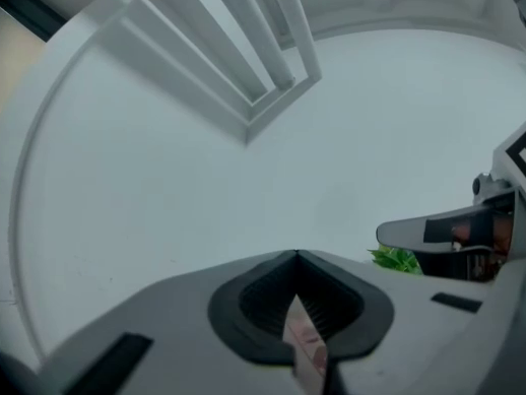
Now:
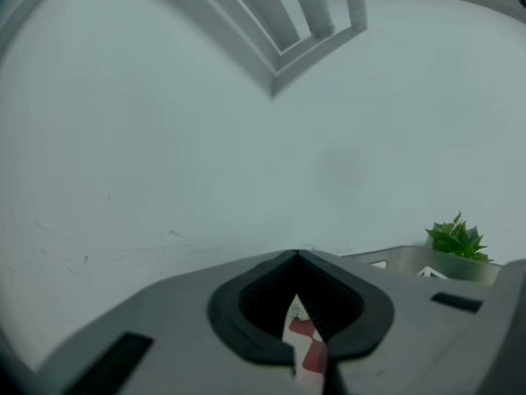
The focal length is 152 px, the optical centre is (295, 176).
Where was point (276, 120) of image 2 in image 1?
[249, 165]
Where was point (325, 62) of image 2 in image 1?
[286, 113]
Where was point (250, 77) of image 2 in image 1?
[225, 133]
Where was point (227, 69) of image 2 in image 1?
[206, 132]
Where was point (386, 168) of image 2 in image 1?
[334, 201]
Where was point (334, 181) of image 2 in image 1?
[294, 215]
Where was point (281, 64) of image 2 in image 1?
[252, 115]
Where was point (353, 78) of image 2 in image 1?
[308, 127]
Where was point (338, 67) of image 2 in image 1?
[297, 117]
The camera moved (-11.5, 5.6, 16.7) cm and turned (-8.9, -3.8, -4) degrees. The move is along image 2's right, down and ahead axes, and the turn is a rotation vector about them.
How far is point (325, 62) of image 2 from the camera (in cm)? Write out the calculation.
In image 1: (286, 113)
Lens distortion: too large to triangulate
Estimated depth ≈ 66.5 cm
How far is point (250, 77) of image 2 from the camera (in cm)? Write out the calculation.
In image 1: (225, 133)
Lens distortion: too large to triangulate
Estimated depth ≈ 59.2 cm
